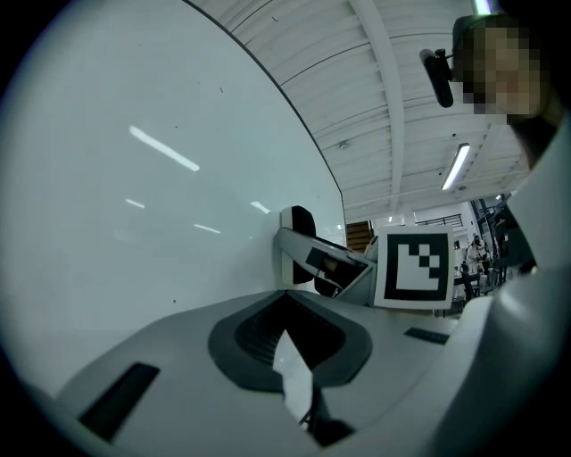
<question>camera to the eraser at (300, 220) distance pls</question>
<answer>roughly 194 mm</answer>
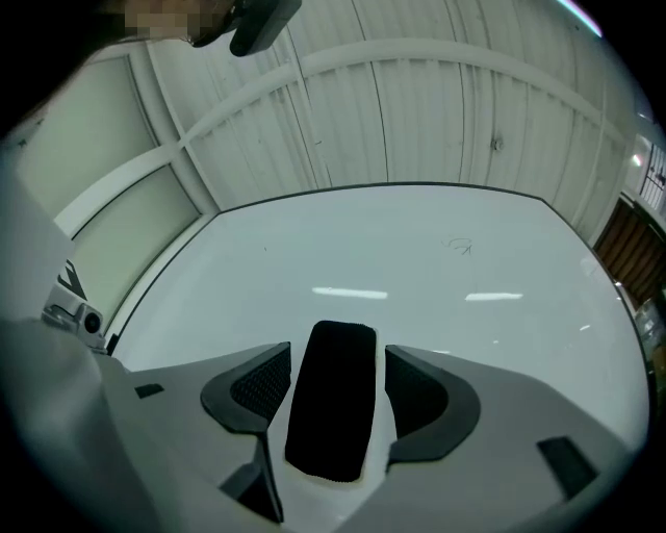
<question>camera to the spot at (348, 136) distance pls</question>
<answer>roughly 1112 mm</answer>
